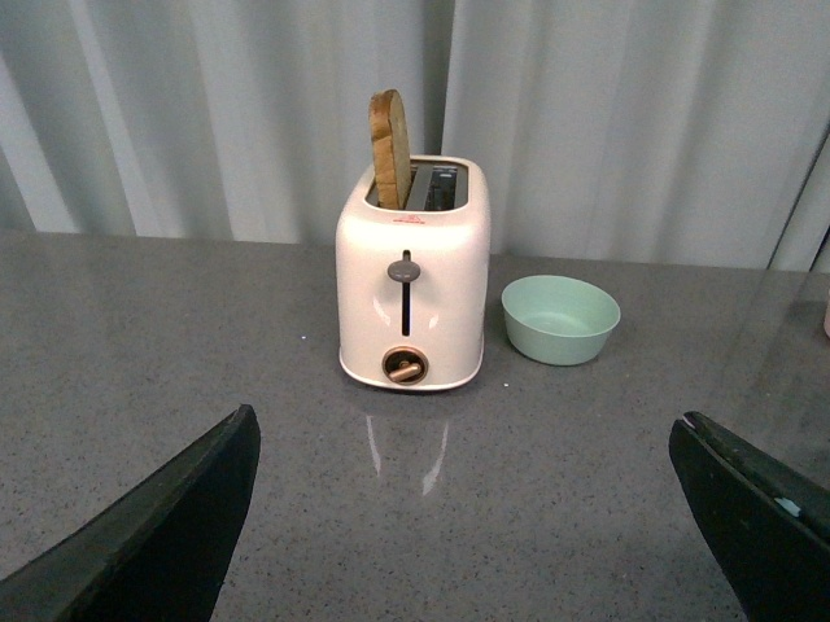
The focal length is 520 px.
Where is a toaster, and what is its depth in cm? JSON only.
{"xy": [413, 262], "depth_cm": 38.4}
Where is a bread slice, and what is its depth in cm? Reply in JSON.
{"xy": [387, 122], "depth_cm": 42.0}
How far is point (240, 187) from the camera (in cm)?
70.5
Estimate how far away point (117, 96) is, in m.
0.635
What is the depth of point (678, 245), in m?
0.717
